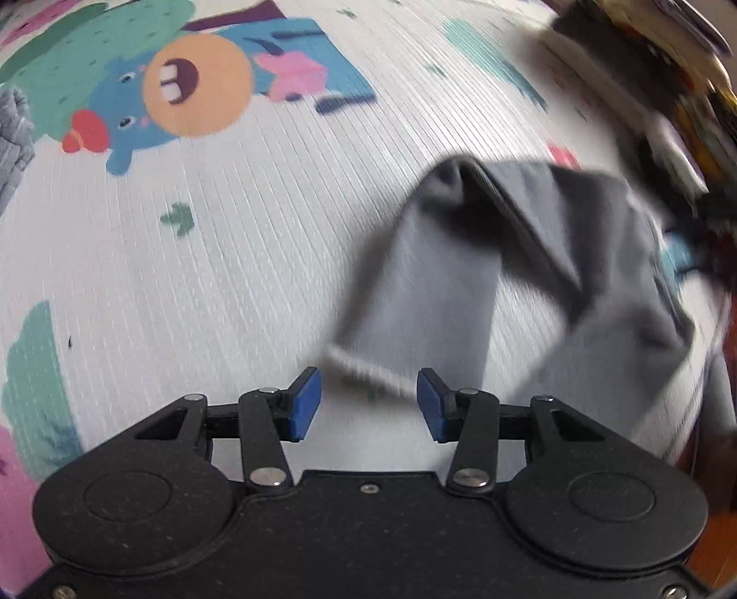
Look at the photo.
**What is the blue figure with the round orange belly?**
A printed cartoon animal

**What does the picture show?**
A robot gripper with two blue-tipped fingers is above a crumpled gray cloth on a white mat with colorful cartoon prints.

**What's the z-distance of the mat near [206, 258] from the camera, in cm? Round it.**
Depth: 19 cm.

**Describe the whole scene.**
A black gripper with blue fingertips reaches in from the bottom over a pale mat printed with a cartoon animal and colorful shapes. A gray piece of fabric lies loosely folded on the mat. A stack of what looks like folded cloth sits at the upper right, and part of another gray fabric item shows at the left edge.

